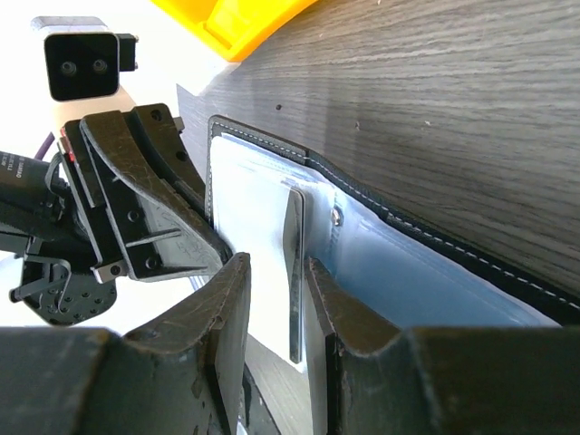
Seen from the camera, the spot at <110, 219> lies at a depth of 22.7 cm.
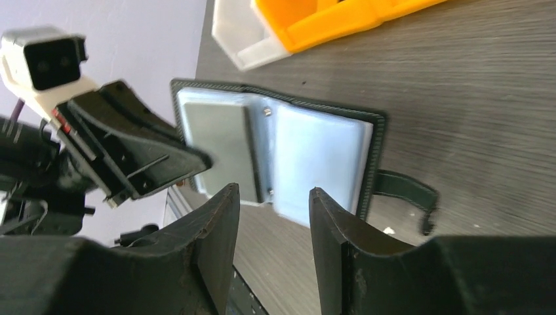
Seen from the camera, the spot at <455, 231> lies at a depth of 19.8 cm.
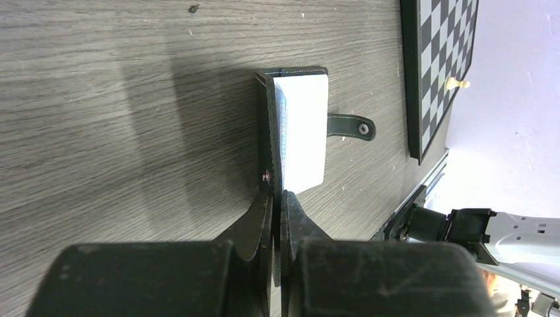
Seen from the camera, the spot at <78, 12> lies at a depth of 11.0 cm.
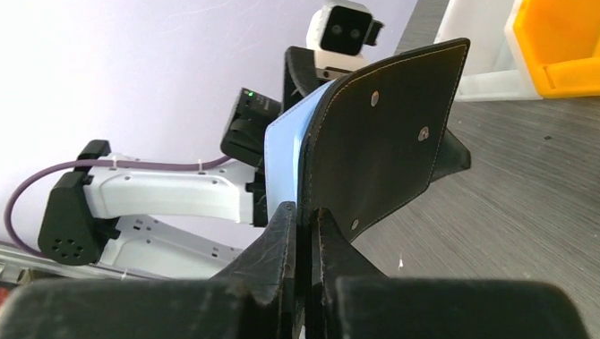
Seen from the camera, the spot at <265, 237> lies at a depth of 10.5 cm.
